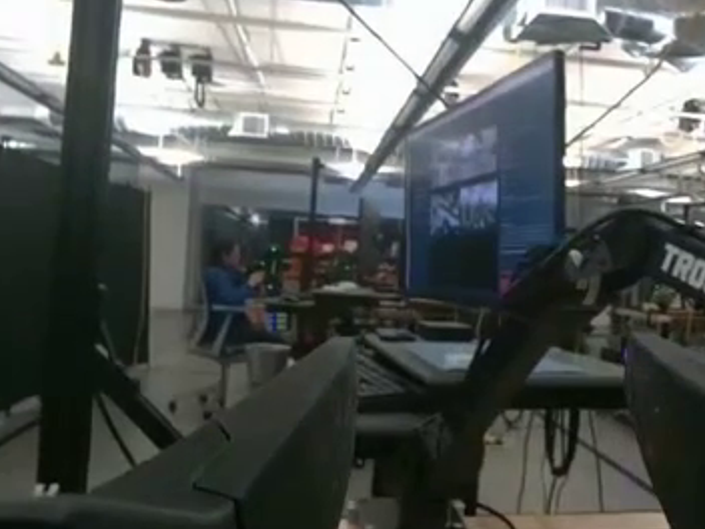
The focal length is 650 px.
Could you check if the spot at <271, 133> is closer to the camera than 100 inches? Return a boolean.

false

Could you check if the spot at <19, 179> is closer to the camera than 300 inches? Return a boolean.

true

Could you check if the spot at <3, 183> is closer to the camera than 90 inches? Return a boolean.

false

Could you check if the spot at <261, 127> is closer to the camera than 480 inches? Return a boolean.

true

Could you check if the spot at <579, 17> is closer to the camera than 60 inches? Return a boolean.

false

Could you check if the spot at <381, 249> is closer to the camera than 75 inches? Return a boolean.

false

